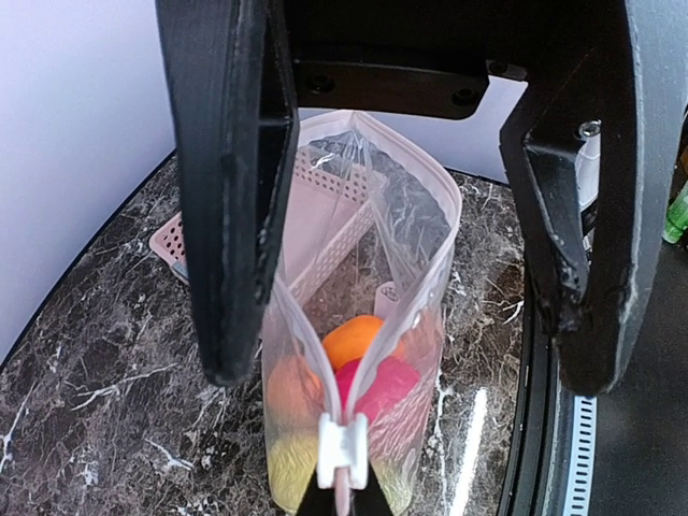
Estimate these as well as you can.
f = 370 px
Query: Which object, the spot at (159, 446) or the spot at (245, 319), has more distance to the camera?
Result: spot at (159, 446)
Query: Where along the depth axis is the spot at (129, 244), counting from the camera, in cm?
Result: 55.2
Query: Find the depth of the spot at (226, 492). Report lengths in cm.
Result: 7.2
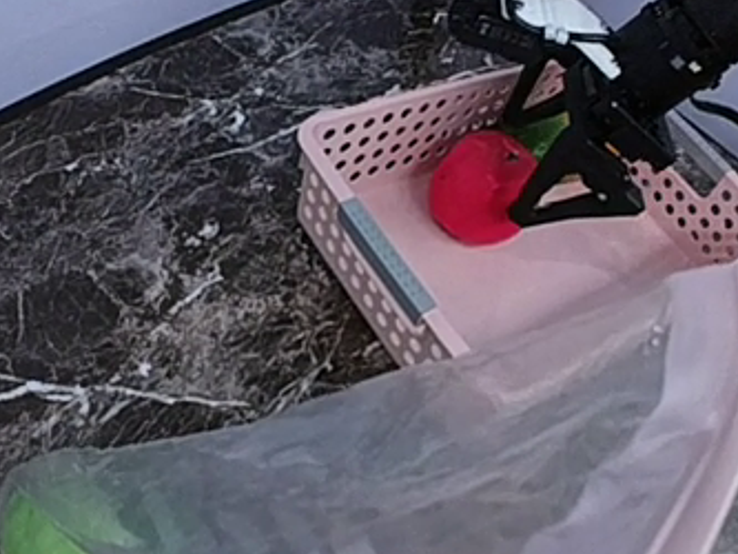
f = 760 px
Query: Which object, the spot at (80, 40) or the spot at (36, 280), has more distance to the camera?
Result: spot at (80, 40)
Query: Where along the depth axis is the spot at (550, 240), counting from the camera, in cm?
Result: 54.2
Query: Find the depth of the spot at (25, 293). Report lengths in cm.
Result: 43.0
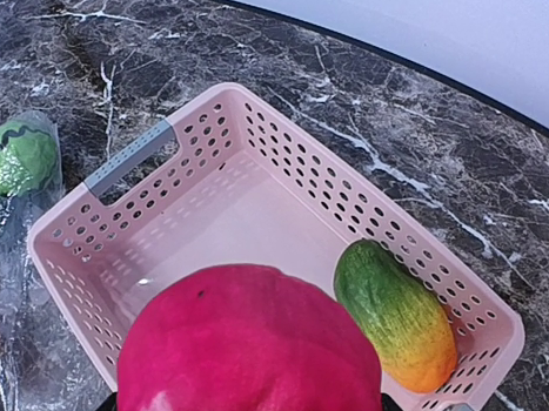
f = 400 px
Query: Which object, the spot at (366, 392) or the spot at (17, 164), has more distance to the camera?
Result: spot at (17, 164)
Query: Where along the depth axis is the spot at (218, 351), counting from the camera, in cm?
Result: 7.6
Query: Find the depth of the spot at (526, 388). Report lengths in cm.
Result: 26.5
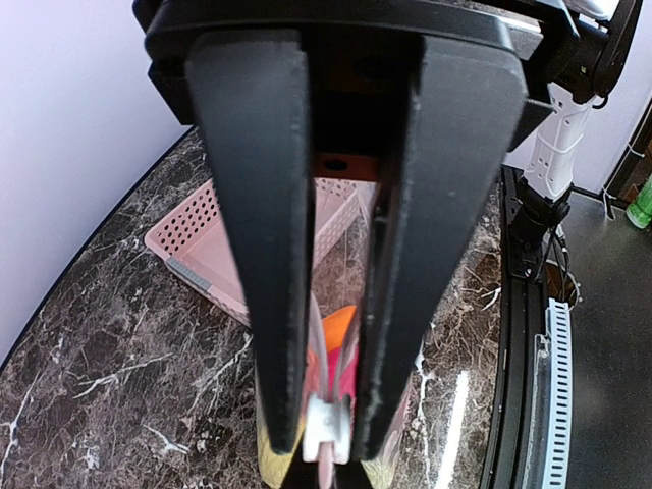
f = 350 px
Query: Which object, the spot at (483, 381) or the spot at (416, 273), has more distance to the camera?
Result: spot at (483, 381)
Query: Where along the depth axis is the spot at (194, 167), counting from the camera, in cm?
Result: 68.3
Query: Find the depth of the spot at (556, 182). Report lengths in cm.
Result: 38.5
